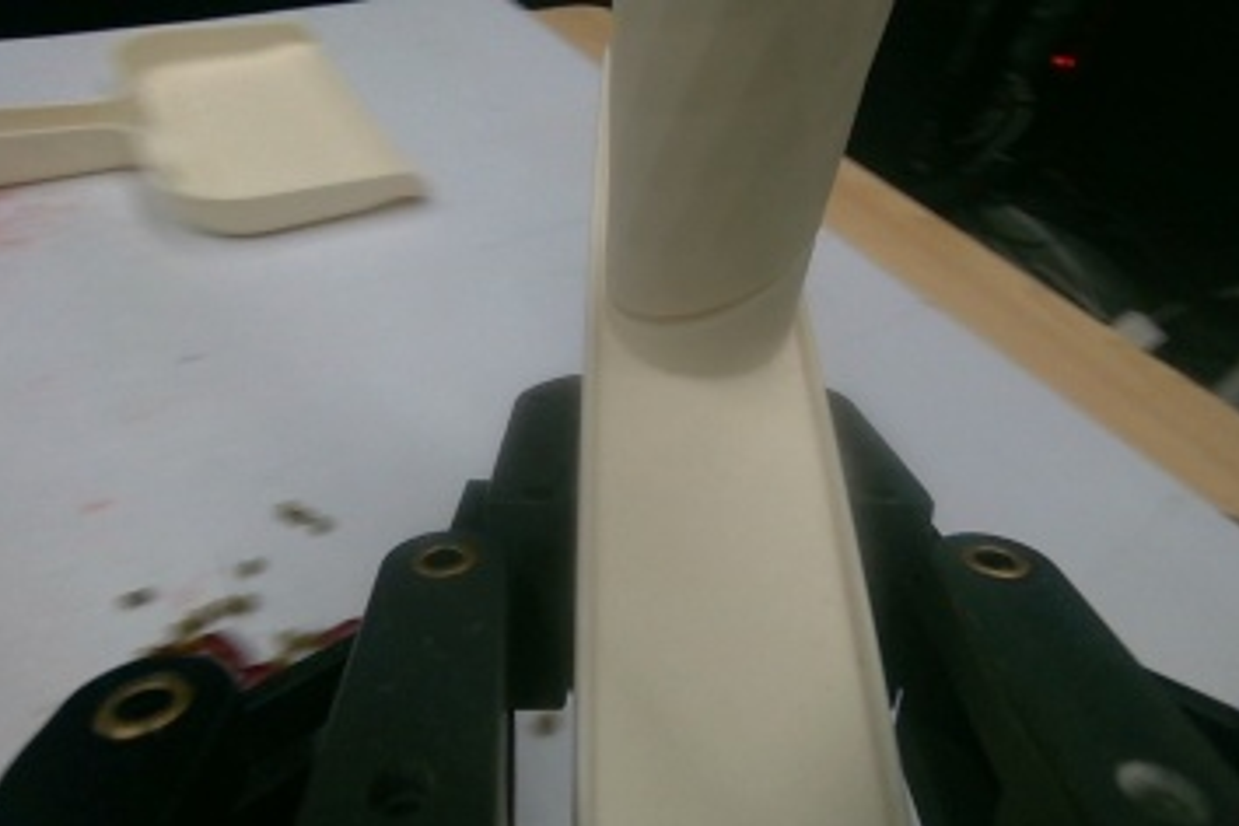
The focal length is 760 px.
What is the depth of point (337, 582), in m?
0.208
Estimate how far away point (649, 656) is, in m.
0.071
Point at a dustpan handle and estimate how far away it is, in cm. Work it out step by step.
Pixel: (1, 148)
Endpoints: (15, 111), (20, 181)
Size in the image = √((20 - 15)² + (181 - 111)²) = 70 px
Actual size ≈ 2.9 cm
Depth = focal length · actual size / size in the image = 760 · 2.9 / 70 = 31.5 cm
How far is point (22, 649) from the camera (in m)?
0.186
